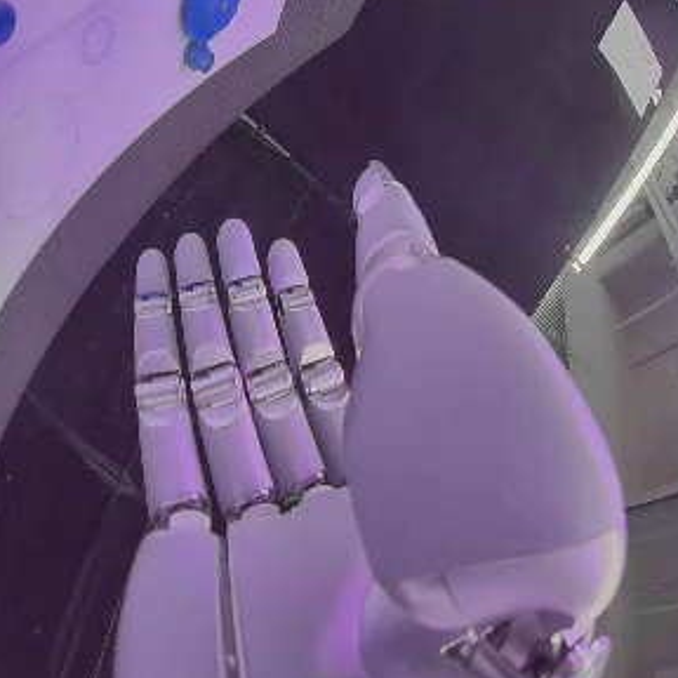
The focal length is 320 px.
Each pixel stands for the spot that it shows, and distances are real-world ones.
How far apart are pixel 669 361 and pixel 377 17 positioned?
2.977 metres

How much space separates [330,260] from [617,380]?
270.5 cm

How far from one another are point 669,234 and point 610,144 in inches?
65.07

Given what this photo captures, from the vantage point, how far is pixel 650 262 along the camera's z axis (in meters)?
1.860

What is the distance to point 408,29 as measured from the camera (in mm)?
764

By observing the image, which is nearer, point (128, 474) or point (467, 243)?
point (128, 474)

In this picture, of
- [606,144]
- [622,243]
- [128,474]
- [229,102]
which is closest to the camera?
[229,102]

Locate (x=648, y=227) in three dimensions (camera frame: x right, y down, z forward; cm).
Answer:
(275.6, -74.3, 188.0)

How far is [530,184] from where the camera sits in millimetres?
920

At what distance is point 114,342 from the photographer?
0.656 m

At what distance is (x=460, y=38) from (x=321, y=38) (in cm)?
54.9

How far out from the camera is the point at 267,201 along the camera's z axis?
3.081ft

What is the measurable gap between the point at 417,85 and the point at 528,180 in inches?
18.58

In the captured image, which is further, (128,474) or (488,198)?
(488,198)

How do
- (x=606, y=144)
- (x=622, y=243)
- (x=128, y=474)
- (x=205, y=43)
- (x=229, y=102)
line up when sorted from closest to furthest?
1. (x=205, y=43)
2. (x=229, y=102)
3. (x=128, y=474)
4. (x=606, y=144)
5. (x=622, y=243)

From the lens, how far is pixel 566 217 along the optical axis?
0.946m

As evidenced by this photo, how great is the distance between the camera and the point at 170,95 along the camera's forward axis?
0.735 feet

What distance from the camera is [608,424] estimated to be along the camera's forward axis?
71.98 inches

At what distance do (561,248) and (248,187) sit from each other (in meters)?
1.148

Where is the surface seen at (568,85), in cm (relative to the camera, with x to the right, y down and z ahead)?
(74.8, -67.0, 72.8)

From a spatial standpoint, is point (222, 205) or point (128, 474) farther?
point (222, 205)

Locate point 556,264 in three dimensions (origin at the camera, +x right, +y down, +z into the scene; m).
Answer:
(0.846, -0.219, 1.032)

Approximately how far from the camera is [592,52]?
64.9 centimetres
